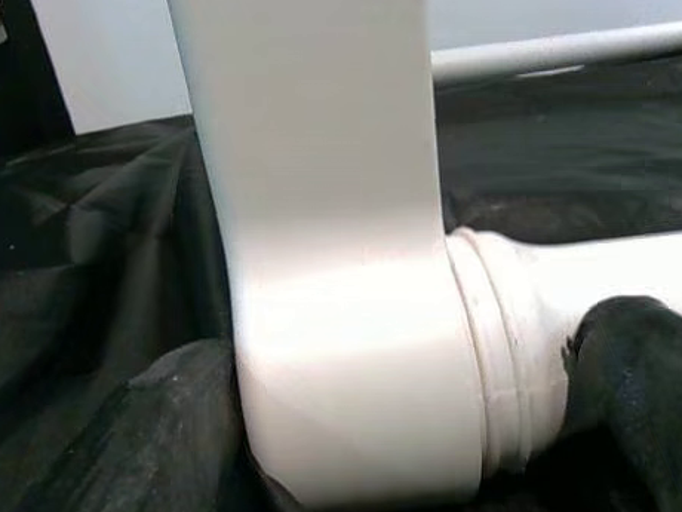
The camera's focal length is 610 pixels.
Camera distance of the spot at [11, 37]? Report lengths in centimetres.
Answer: ~62.3 cm
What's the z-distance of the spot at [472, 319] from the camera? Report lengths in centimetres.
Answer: ~9.1 cm
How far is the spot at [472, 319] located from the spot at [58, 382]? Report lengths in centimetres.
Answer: ~9.9 cm
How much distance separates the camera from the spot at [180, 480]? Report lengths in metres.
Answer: ~0.071 m
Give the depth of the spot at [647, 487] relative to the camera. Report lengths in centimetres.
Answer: ~8.1 cm
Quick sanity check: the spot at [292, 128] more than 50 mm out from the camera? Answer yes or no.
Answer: yes
